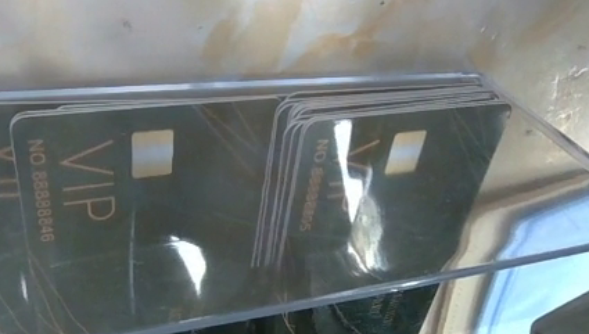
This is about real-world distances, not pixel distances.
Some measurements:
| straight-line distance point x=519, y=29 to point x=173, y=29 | 8.4cm |
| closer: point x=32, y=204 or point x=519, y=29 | Point x=32, y=204 |
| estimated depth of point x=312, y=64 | 13.3cm |
